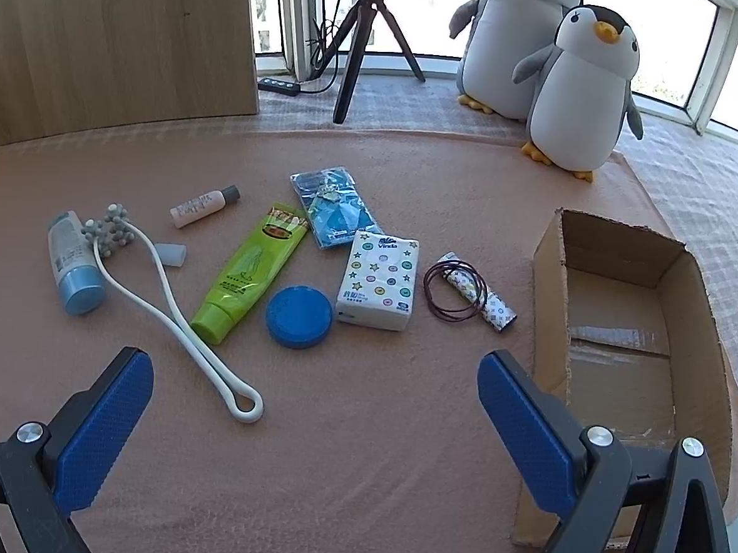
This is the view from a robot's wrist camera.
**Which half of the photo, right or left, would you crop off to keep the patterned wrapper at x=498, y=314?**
Left

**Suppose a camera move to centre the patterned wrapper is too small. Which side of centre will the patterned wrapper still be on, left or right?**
Right

